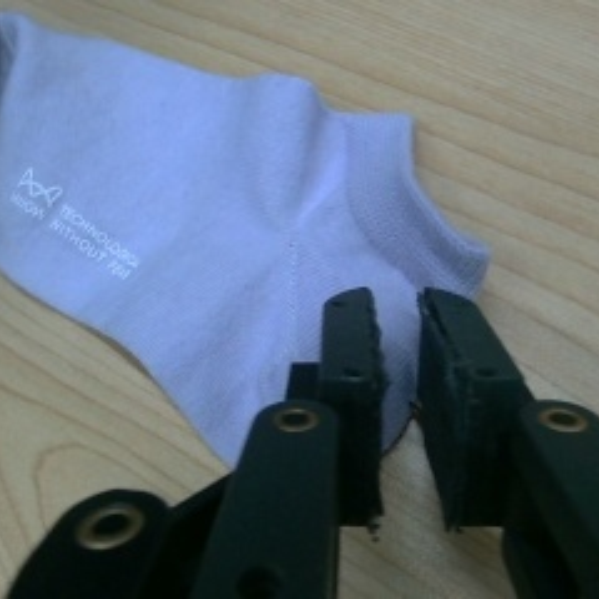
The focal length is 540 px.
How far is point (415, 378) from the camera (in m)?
0.095
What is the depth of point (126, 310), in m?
0.127
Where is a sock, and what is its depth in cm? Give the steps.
Location: (183, 200)
Opposite edges: (96, 328), (305, 83)
Apparent span = √((305 − 96)² + (328 − 83)²) = 322 px
True span ≈ 8.0 cm
Distance from the camera = focal length × true span ÷ apparent span = 540 × 8.0 ÷ 322 = 13.4 cm
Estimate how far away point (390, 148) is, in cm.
13.1
